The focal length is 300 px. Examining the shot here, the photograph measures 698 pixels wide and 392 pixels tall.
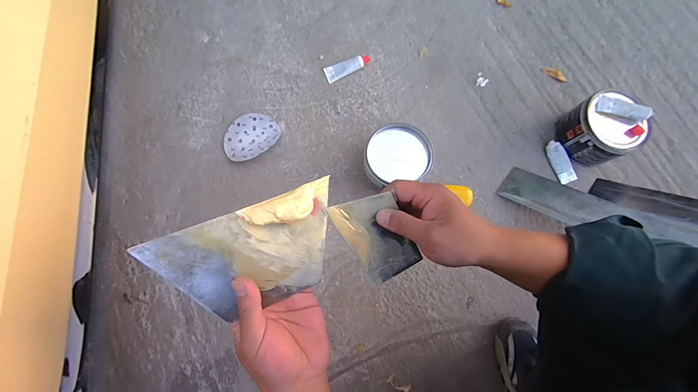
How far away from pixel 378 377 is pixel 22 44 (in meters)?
0.767

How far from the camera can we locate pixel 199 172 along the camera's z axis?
749 millimetres

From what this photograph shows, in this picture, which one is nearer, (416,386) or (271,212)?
(271,212)

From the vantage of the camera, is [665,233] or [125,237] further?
[125,237]

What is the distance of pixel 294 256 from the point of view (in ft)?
1.010

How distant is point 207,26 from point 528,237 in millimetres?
966

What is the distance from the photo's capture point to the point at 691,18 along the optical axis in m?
0.859

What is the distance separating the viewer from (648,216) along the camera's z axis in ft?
2.004

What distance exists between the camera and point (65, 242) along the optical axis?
0.366 meters

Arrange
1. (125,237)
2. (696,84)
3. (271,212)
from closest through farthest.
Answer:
(271,212) < (125,237) < (696,84)

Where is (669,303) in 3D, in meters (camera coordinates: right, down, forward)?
(0.285, 0.096, 0.266)

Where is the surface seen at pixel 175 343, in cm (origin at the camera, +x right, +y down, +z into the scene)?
(-38.6, 32.7, 66.4)

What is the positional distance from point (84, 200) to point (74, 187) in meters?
0.023

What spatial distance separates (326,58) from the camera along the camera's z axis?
822 mm

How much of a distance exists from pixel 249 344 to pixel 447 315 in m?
0.529

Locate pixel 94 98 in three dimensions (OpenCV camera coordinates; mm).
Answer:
(-385, -147, 452)

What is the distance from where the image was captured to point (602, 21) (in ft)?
2.784

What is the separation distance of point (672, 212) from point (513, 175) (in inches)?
12.15

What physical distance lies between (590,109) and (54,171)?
979 mm

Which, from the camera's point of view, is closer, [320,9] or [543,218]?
[543,218]

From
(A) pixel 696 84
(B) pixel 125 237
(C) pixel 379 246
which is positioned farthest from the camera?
(A) pixel 696 84

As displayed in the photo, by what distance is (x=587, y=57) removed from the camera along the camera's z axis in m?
0.825

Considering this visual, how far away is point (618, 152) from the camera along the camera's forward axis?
672 millimetres
